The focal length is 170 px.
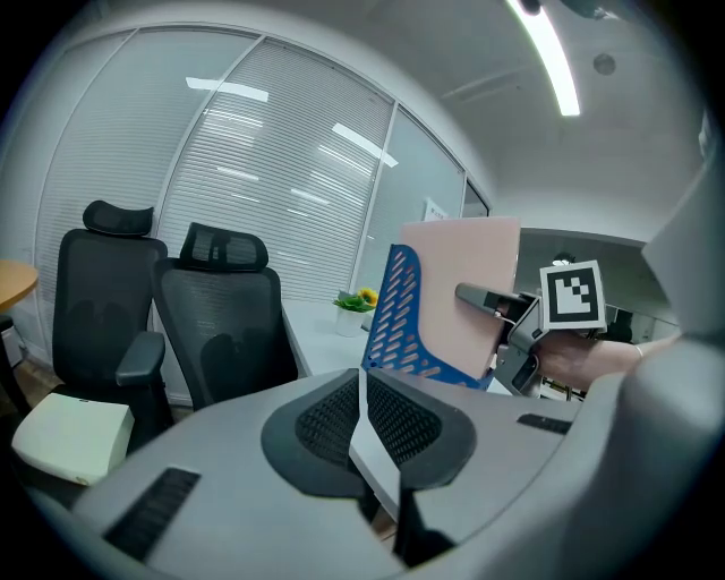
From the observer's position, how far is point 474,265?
0.756ft

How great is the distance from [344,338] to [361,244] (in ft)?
2.124

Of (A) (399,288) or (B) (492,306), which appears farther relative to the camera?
(A) (399,288)

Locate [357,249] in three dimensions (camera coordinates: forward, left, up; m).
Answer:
(1.036, 0.019, 0.227)

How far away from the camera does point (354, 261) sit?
1039 millimetres

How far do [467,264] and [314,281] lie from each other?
0.812 meters

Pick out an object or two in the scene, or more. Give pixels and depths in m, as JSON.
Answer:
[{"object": "holder", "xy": [397, 324], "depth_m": 0.321}]

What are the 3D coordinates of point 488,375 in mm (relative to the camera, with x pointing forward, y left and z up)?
(195, -183, -127)

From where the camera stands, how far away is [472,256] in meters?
0.233

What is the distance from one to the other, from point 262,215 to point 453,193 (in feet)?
5.598

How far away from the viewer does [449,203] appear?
1458mm

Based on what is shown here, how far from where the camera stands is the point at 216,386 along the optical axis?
1.274ft

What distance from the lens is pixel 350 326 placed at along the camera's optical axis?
1.818ft

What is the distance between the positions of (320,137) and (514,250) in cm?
107.8

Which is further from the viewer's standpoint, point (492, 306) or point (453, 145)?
point (453, 145)

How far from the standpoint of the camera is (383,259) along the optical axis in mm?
1173

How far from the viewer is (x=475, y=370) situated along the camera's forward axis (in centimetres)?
19.8

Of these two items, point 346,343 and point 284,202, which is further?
point 284,202
